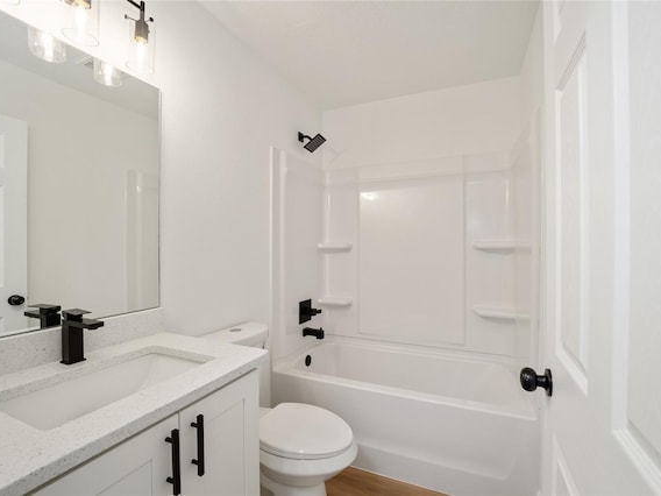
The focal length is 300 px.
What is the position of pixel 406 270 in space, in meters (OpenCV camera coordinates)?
(0.62, 0.18, 2.38)

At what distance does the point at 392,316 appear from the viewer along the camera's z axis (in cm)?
241

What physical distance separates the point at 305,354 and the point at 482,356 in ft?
4.19

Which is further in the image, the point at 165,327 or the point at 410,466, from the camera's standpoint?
the point at 410,466

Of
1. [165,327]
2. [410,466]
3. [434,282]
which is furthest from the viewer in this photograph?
[434,282]

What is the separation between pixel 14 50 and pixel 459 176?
230 cm

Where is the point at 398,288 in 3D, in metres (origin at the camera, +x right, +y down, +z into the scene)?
(0.56, 0.32, 2.41)

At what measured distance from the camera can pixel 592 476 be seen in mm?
475

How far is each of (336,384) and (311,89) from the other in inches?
83.7

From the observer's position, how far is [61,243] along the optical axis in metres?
1.05

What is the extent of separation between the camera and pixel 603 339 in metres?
0.45

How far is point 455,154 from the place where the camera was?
7.34 ft

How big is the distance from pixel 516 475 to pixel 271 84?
104 inches

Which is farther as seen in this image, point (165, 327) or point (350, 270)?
point (350, 270)

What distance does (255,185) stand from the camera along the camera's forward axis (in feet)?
6.26

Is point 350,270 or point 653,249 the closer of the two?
point 653,249

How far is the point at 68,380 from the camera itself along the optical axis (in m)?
0.93

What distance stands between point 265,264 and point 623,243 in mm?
1809

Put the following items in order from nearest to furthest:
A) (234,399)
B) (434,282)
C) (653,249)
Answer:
(653,249) < (234,399) < (434,282)

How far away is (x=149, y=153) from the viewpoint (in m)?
1.32

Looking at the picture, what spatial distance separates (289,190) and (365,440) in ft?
5.49

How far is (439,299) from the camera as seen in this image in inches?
89.2

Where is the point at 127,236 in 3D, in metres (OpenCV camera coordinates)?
(-0.82, -0.04, 1.25)
